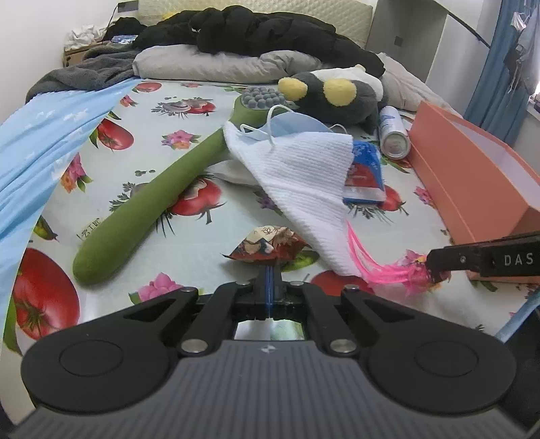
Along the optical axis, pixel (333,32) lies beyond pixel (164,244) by 0.366 meters.
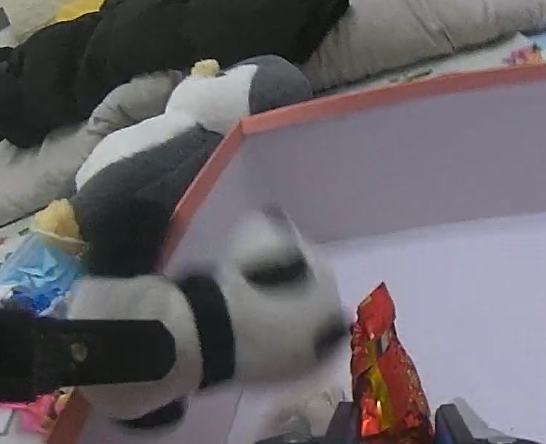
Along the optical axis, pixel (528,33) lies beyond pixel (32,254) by 0.188 meters.
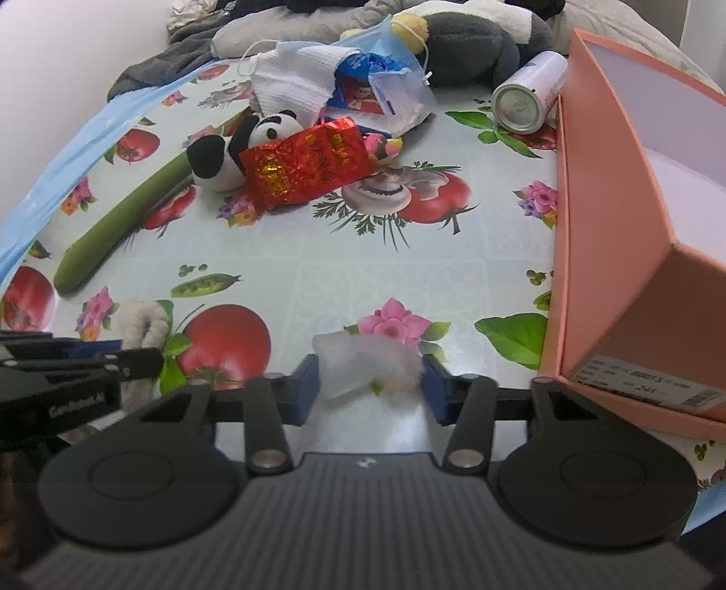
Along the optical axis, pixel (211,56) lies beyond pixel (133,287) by 0.354 meters.
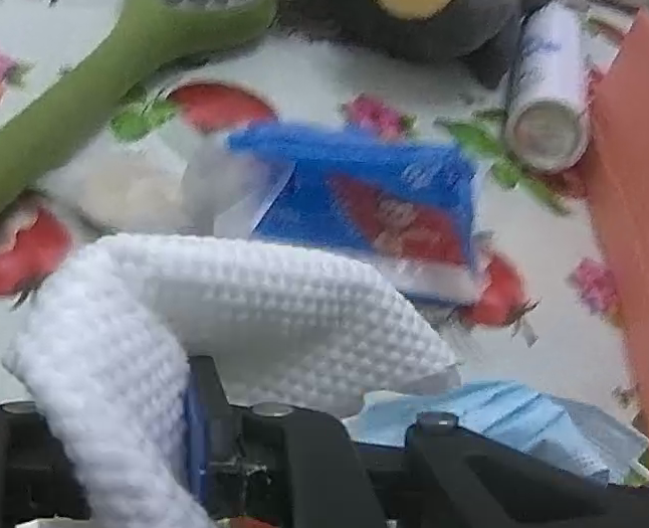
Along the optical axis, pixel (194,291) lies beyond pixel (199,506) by 0.037 meters.
